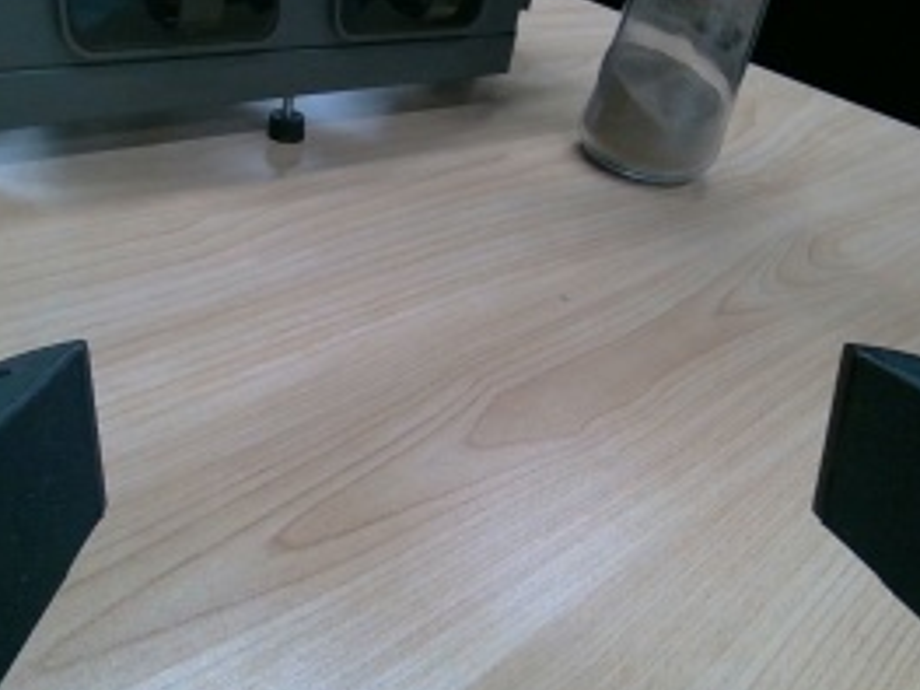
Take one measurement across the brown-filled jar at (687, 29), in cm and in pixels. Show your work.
Actual size ~ 5.5 cm
Edge pixels: (626, 6), (750, 54)
Size in the image = sqrt((750 - 626)**2 + (54 - 6)**2) = 133 px
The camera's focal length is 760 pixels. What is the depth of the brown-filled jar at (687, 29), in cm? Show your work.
Depth = focal length * actual size / size in the image = 760 * 5.5 / 133 = 31.4 cm
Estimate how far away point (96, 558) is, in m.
0.148
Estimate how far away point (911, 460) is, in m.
0.078
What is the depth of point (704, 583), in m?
0.166
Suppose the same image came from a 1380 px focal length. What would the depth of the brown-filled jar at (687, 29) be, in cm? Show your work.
Depth = focal length * actual size / size in the image = 1380 * 5.5 / 133 = 57.1 cm
